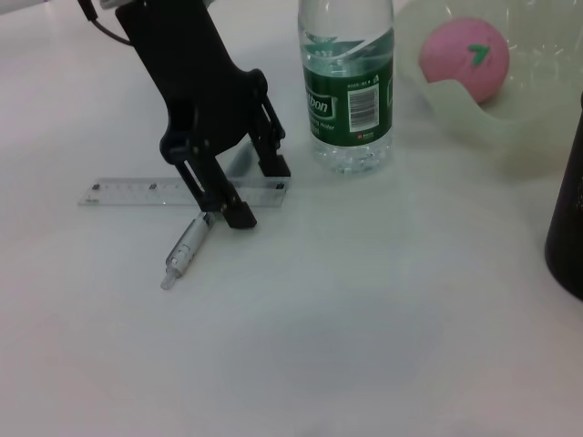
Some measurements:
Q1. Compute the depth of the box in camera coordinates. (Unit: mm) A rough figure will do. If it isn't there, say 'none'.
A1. none

Q2. Locate the pen with one point. If it isn't there, say 'none'.
A2. x=187, y=246

Q3. Where in the image do you see the pink peach, and how far from the camera (in mm)? If it isn't there, say 'none'.
A3. x=462, y=57, 409 mm

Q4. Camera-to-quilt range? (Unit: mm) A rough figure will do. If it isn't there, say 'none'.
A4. none

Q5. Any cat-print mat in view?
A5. no

